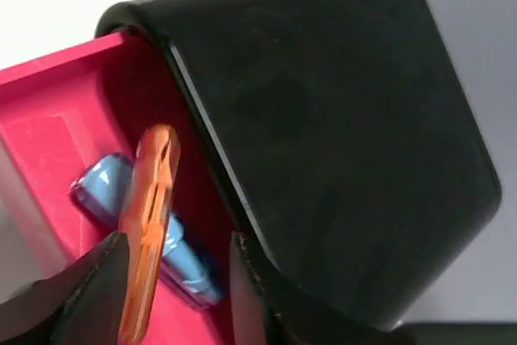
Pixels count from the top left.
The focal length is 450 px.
gripper lateral delta to the black box @ column 324, row 117 = Right: 2.5 inches
L/R of the blue tube @ column 98, row 186 w.r.t. gripper = Left
the black box @ column 324, row 117 offset from fingertips along pointing direction = 3.0 inches
the orange tube @ column 147, row 221 lateral offset from jaws = Left: 0.4 inches
the drawer @ column 0, row 158 from gripper fingertips = 2.6 inches
the blue tube @ column 98, row 186 along-axis distance ahead of gripper = 1.4 inches
